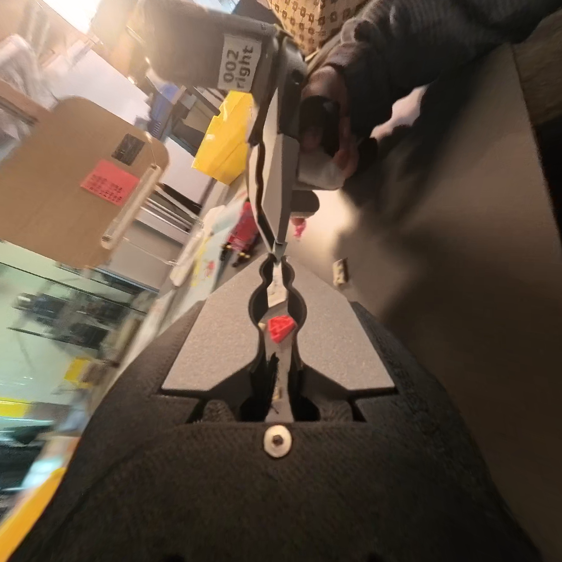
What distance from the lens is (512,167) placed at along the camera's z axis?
0.128 meters

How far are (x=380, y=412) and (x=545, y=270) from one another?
103mm

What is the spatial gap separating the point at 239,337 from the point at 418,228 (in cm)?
13.8

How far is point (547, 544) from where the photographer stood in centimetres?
7.2

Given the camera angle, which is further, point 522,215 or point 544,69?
point 544,69

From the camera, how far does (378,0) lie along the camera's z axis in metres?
0.177

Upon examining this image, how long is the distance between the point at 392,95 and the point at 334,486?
259 mm

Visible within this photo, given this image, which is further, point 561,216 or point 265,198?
point 561,216

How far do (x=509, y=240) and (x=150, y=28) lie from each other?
9.70 inches

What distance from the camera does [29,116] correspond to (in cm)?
220.8

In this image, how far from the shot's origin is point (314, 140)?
0.536ft

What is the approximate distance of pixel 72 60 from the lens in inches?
151.94

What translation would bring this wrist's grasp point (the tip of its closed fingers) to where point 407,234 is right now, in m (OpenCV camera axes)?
(0.084, -0.016, 0.006)

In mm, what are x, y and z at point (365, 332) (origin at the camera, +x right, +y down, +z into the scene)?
(29, 18, 82)

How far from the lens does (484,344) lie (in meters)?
0.104

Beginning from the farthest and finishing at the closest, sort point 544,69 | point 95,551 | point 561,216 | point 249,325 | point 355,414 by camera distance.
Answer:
1. point 561,216
2. point 544,69
3. point 249,325
4. point 355,414
5. point 95,551

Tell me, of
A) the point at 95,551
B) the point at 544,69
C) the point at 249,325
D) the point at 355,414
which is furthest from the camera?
the point at 544,69

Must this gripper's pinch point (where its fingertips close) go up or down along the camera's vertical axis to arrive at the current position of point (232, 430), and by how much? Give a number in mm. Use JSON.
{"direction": "down", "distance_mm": 48}

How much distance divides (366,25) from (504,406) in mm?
251

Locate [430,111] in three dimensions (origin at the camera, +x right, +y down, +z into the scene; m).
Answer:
(0.123, -0.139, 0.194)

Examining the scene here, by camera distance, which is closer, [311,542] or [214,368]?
[311,542]

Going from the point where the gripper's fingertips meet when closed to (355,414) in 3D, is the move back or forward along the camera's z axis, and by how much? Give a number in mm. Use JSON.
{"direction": "back", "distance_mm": 92}

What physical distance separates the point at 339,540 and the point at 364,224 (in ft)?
0.613

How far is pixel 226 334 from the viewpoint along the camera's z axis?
0.266 ft

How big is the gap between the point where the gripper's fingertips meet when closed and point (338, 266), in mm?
59

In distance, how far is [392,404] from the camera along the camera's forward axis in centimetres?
6.1

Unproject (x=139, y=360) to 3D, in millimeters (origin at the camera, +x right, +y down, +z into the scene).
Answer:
(-43, 24, 71)
